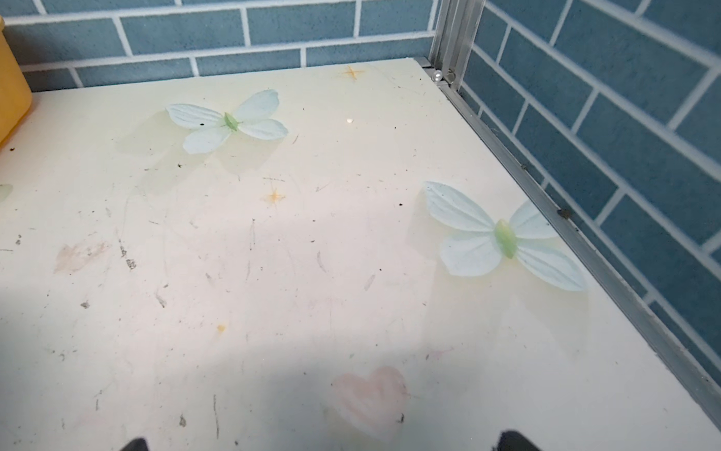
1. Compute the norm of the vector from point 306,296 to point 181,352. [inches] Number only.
2.8
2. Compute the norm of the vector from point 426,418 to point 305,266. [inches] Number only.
4.0
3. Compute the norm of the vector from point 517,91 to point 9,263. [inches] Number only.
17.4
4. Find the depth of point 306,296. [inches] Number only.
7.8
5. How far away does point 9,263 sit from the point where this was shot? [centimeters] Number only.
19.0
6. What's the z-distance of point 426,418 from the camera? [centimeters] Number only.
16.2
